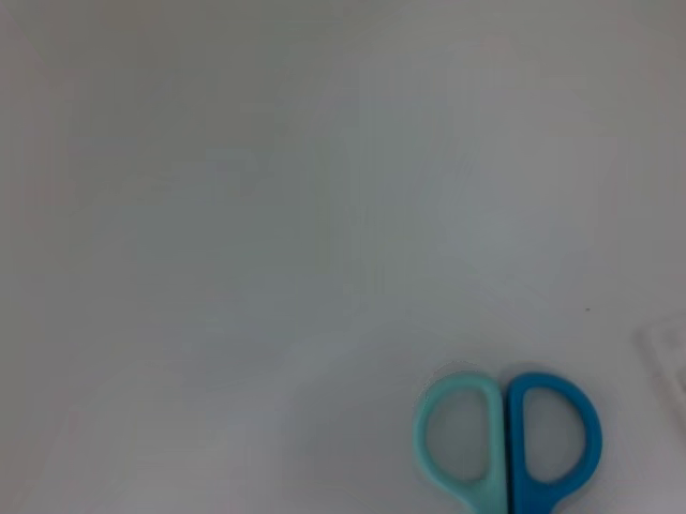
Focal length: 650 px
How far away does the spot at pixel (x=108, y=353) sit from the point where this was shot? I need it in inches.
Its depth is about 7.8 in.
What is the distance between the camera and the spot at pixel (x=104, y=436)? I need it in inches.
The spot at pixel (x=104, y=436) sits about 7.6 in away.
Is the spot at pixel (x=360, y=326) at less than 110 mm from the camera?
no
